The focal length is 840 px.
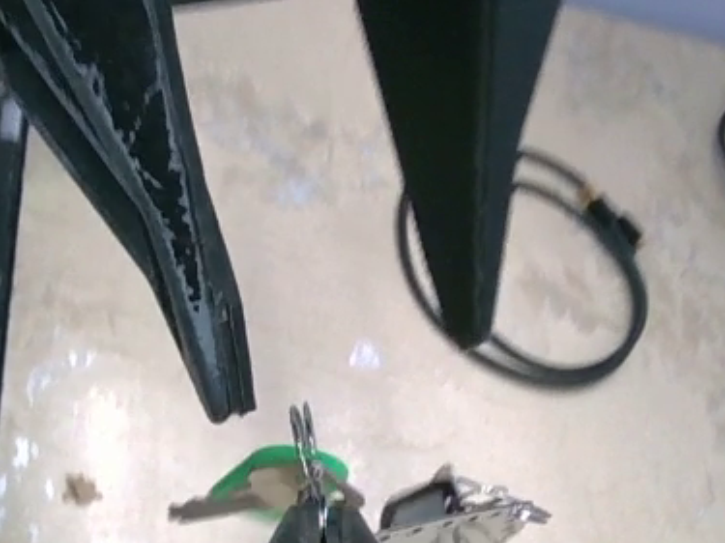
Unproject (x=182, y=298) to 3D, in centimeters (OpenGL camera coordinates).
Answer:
(-2.7, -0.4, -12.7)

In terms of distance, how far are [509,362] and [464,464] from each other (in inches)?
2.89

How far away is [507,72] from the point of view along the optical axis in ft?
0.42

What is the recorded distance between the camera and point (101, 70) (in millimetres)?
110

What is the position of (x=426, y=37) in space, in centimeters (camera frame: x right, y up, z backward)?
(1.0, 3.7, -13.7)

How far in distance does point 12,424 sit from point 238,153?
8.11 inches

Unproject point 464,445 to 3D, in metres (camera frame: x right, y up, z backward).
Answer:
(0.054, -0.092, -0.439)

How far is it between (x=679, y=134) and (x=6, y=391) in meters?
0.52

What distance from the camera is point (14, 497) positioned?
0.34m

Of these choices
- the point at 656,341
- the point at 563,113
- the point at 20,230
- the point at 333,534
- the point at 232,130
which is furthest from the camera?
the point at 563,113

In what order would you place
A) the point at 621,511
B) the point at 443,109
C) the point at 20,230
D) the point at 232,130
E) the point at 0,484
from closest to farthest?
1. the point at 443,109
2. the point at 0,484
3. the point at 20,230
4. the point at 621,511
5. the point at 232,130

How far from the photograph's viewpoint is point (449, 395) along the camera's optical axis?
1.489 ft

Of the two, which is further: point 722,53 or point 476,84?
point 722,53

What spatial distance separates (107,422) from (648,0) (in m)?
0.59

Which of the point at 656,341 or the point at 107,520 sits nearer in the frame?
the point at 107,520

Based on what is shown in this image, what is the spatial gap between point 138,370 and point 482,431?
0.18 m

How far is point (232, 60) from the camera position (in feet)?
1.75

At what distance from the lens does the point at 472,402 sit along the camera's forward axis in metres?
0.46

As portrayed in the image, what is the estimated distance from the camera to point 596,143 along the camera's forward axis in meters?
0.62

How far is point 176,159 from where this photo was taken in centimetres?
11.8

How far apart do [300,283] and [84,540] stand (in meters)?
0.18

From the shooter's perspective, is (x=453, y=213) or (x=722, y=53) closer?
(x=453, y=213)

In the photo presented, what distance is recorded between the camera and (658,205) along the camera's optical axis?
1.992 ft
